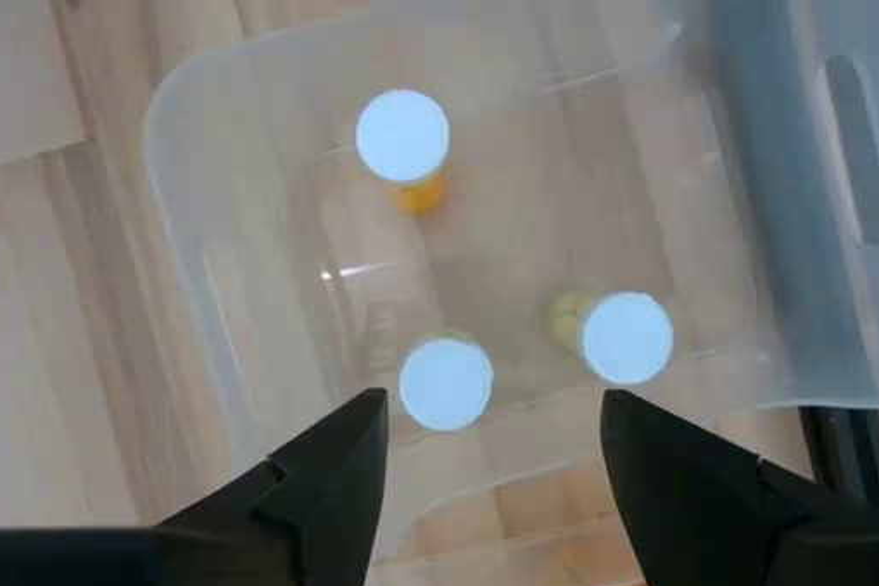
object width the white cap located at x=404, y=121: 2.5 cm
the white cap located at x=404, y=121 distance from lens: 15.4 cm
